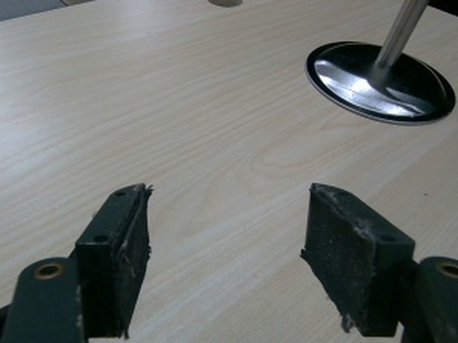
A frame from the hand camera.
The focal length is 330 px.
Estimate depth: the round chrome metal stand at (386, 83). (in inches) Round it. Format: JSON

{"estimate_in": 13}

